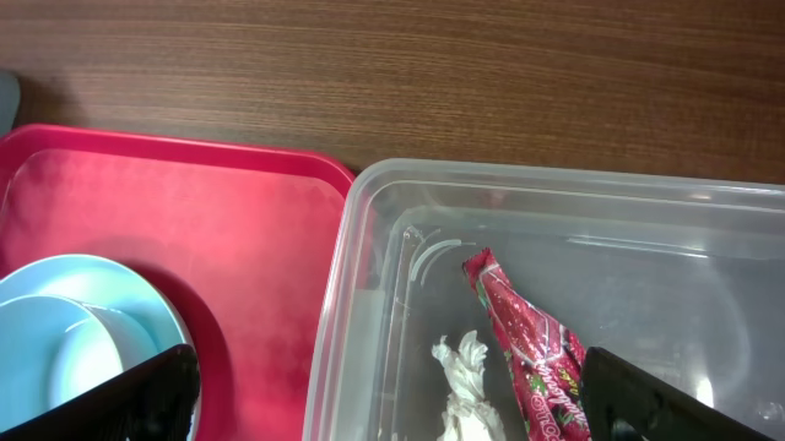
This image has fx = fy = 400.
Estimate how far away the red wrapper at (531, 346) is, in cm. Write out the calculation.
True size: about 3.7 cm
Opposite edges: (505, 356), (569, 332)
Apparent size = sqrt((569 - 505)^2 + (356 - 332)^2) = 68 px
Distance from the camera = focal length * true size / apparent size = 400 * 3.7 / 68 = 21.8 cm
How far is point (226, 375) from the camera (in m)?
0.25
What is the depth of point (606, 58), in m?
0.26
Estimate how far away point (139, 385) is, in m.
0.07
